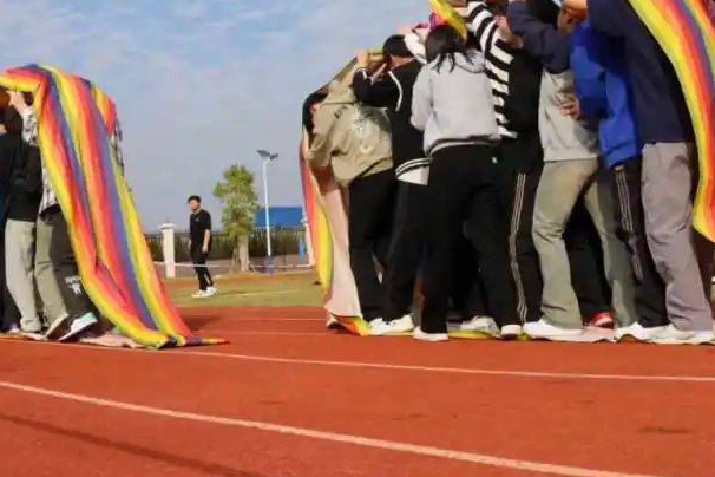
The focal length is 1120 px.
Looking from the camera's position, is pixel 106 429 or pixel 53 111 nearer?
pixel 106 429

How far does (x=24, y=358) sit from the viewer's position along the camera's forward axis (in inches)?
295

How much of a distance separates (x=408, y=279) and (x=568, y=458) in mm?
4733

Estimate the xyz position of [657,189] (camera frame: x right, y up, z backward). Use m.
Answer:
(1.65, 0.27, -6.13)

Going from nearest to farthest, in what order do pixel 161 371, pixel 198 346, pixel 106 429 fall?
pixel 106 429 < pixel 161 371 < pixel 198 346

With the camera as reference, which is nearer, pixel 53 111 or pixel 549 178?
pixel 549 178

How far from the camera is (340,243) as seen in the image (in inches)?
354

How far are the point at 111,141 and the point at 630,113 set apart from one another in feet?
14.6

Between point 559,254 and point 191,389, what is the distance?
8.34ft

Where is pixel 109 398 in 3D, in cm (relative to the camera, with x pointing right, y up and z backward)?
(-115, -73, -525)

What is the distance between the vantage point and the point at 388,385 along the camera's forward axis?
5.21 m

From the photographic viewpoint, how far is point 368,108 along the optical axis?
331 inches

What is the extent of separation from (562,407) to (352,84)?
445 cm

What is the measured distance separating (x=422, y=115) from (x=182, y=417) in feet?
11.3

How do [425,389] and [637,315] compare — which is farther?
[637,315]

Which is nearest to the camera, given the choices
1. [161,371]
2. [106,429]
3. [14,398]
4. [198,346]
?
[106,429]

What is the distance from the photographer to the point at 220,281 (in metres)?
26.2

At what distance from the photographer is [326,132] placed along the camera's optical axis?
8.57m

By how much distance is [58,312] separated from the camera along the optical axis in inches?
351

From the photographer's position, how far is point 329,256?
910cm

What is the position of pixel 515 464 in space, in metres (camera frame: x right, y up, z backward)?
(0.46, -0.65, -3.29)

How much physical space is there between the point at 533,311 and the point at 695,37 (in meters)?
2.01

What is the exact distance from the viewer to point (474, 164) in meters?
7.16
